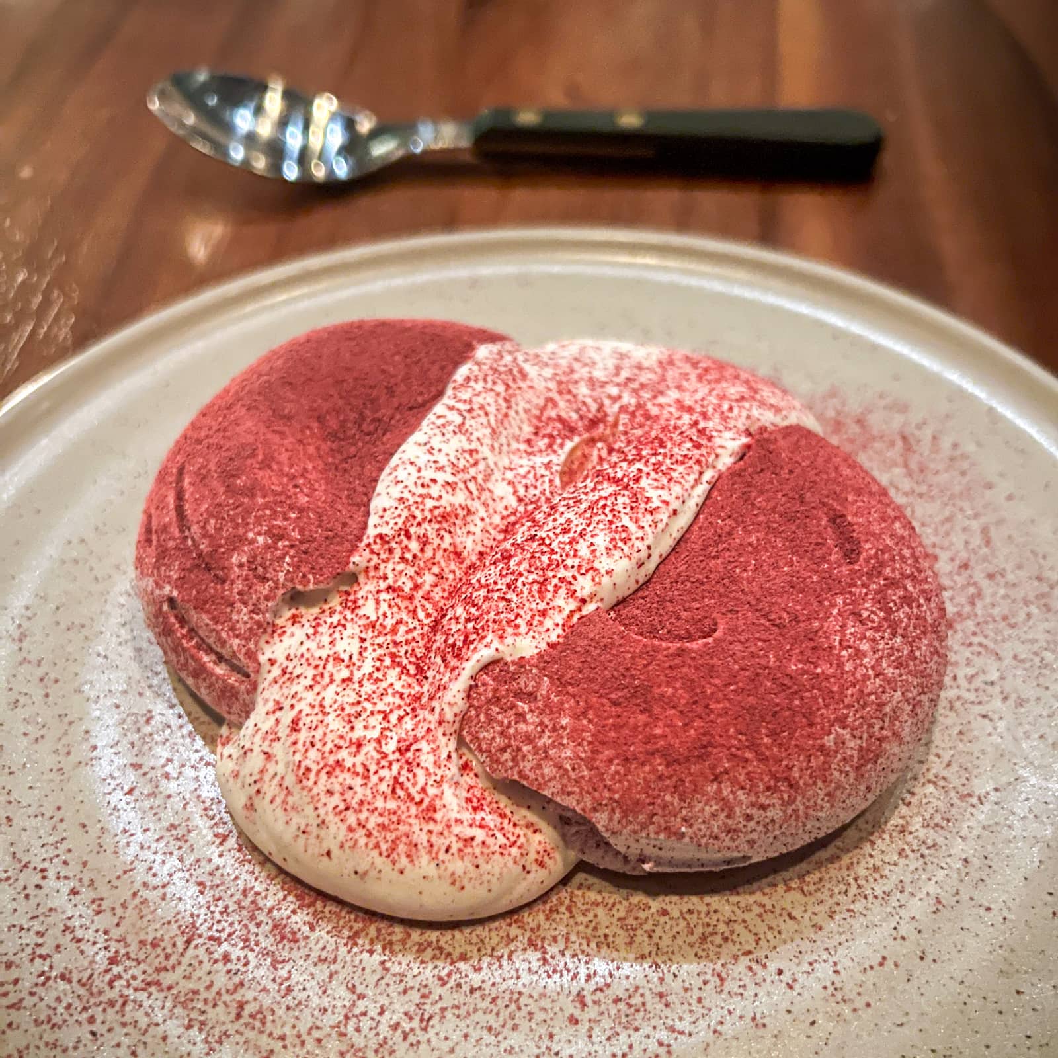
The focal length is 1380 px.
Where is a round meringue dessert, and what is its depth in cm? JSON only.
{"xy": [529, 611], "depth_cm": 20.8}
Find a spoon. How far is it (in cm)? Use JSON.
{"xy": [496, 132], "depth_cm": 33.4}
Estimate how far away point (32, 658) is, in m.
0.23
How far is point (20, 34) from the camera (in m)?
0.38
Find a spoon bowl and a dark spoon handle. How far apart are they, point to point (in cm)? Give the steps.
Spoon bowl: at (287, 129), depth ≈ 33.8 cm
Dark spoon handle: at (693, 139), depth ≈ 32.9 cm
Offset in the image plane ≈ 9.8 cm
Depth offset = 33.8 − 32.9 = 0.9 cm
Total distance = √(offset in the image plane² + depth offset²) = √(9.8² + 0.9²) = 9.8 cm
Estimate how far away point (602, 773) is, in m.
0.20
